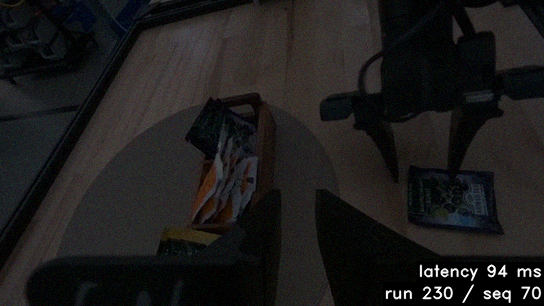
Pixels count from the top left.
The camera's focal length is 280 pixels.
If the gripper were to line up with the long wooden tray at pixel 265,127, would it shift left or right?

left

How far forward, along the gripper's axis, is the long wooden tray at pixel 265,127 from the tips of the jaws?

225 millimeters

